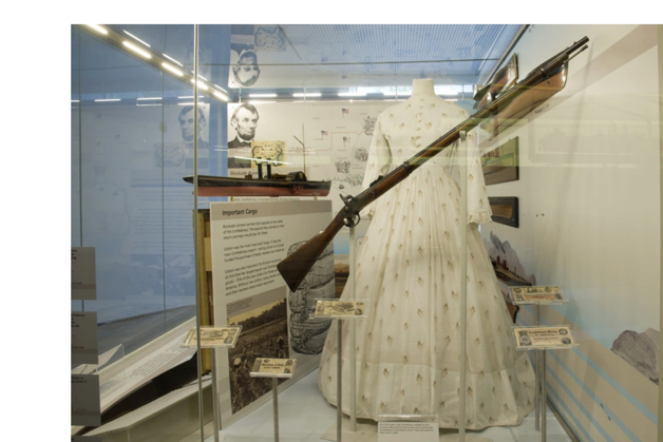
Comparing the mannequin form and the ship model hull, the one that measures more along its longest axis is the mannequin form.
